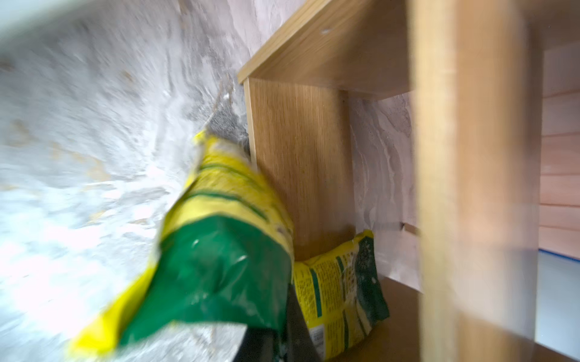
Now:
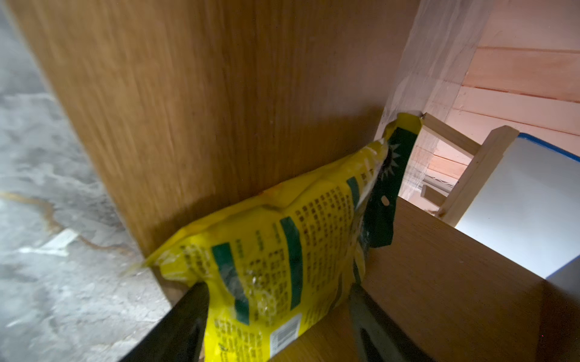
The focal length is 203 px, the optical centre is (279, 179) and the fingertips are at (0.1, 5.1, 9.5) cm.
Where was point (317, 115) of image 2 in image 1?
[321, 230]
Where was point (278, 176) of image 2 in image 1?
[311, 257]
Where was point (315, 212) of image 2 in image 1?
[322, 267]
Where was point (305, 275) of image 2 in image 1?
[321, 296]
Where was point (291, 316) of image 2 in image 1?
[318, 323]
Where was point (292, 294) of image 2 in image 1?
[317, 305]
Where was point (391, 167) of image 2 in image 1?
[371, 259]
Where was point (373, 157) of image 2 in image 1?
[348, 248]
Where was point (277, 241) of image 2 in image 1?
[308, 274]
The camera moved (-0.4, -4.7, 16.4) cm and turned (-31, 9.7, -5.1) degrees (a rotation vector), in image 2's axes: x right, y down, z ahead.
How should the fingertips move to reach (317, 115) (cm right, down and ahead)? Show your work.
Same point in image 1: (321, 230)
Lens distortion: small, but non-square pixels can throw off triangulation
Depth ≈ 9.5 cm
Right of the camera ≈ 1.8 cm
Down from the camera ≈ -2.8 cm
From the fingertips = (right, down, depth) - fingertips = (1.8, -2.8, 9.5) - (0.1, 5.1, 9.5) = (1.7, -7.9, 0.0) cm
If I closed now, would that point be between the fingertips? no
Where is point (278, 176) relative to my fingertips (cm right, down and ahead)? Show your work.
Same point in image 1: (311, 257)
Lens distortion: small, but non-square pixels can throw off triangulation
Depth ≈ 9.6 cm
Right of the camera = (x - centre x) · depth / focal length = (278 - 279) · 9.6 / 203 = 0.0 cm
Down from the camera = (y - centre y) · depth / focal length = (176 - 179) · 9.6 / 203 = -0.1 cm
From the fingertips = (right, down, depth) - fingertips = (0.0, -0.1, 9.6) - (0.1, 5.1, 9.5) = (-0.1, -5.2, 0.1) cm
If I closed now, would that point be between the fingertips? no
